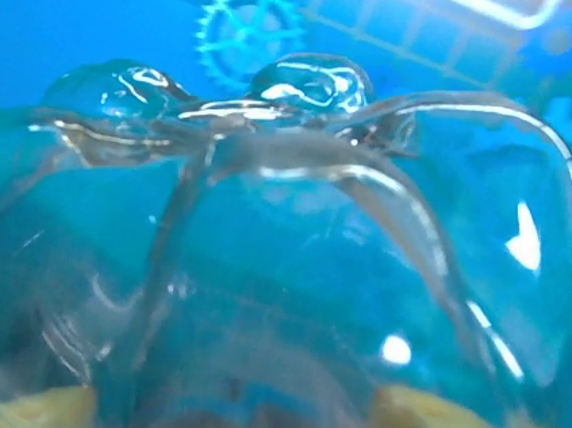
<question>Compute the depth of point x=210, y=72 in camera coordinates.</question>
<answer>It's about 40 centimetres away.</answer>
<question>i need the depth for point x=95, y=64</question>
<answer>About 39 centimetres from the camera.</answer>
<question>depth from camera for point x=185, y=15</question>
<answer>39 centimetres, roughly.</answer>
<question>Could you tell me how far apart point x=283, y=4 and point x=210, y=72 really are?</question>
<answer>7 centimetres or so.</answer>
